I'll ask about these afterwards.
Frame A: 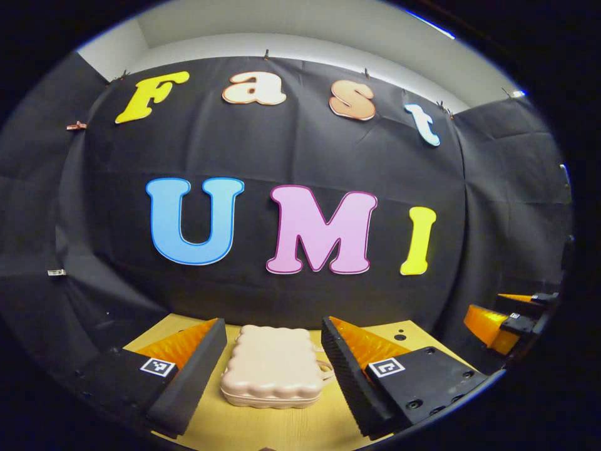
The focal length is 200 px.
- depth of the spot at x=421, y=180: 73 cm
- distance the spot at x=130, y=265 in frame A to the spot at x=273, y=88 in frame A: 96 cm
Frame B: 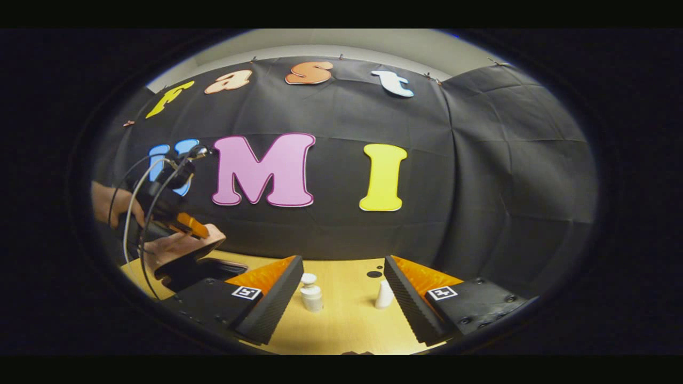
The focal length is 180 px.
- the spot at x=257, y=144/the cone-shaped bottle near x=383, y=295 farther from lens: The spot at x=257, y=144
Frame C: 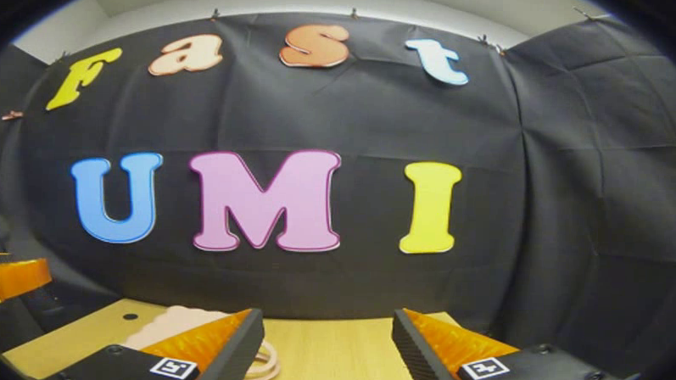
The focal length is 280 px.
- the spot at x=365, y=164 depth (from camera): 69 cm
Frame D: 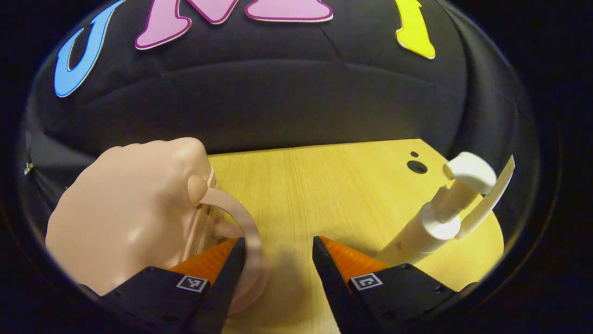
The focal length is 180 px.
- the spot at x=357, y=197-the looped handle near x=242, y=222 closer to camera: The looped handle near x=242, y=222
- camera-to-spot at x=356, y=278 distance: 7 cm
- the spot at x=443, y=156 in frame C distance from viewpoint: 73 cm
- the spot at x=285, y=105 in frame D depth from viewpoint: 32 cm
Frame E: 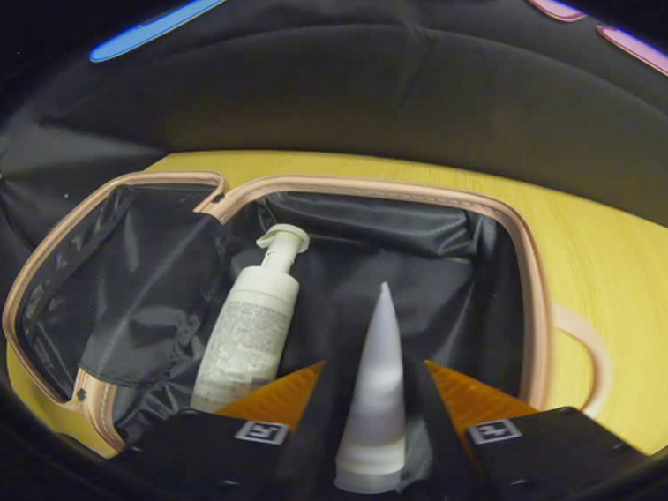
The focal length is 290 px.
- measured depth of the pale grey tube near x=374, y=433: 10 cm
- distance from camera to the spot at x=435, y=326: 18 cm
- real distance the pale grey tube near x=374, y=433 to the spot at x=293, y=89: 38 cm
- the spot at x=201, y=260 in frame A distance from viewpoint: 57 cm
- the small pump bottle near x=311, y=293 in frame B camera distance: 31 cm
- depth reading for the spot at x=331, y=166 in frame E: 32 cm
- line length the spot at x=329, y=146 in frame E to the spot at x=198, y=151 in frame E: 22 cm
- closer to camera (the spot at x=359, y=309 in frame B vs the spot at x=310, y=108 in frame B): The spot at x=359, y=309 in frame B
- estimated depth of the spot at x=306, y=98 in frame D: 32 cm
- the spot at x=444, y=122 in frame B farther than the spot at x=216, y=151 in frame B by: 17 cm
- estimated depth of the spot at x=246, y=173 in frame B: 52 cm
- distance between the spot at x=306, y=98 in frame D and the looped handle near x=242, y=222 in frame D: 28 cm
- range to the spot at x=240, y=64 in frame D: 24 cm
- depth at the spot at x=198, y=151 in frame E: 40 cm
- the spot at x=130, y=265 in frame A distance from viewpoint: 54 cm
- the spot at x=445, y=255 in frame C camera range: 72 cm
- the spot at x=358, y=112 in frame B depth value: 57 cm
